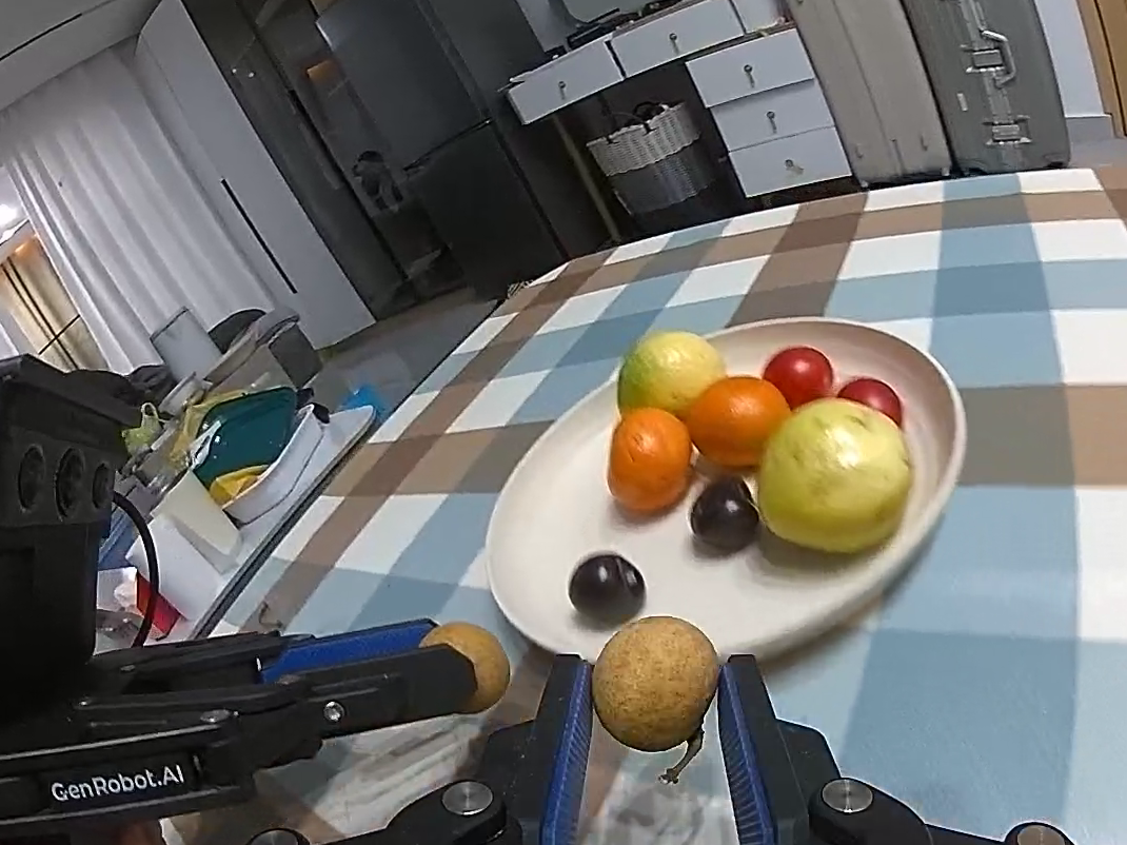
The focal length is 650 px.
(1) Suppose the pale yellow-green fruit near column 834, row 475 gets bumped leftward in the photo. Does that move it toward the centre?
Solution: Yes
(2) If the pale yellow-green fruit near column 834, row 475 were slid straight toward the small tan fruit near column 472, row 642, would it move left or right across the image?
Solution: Left
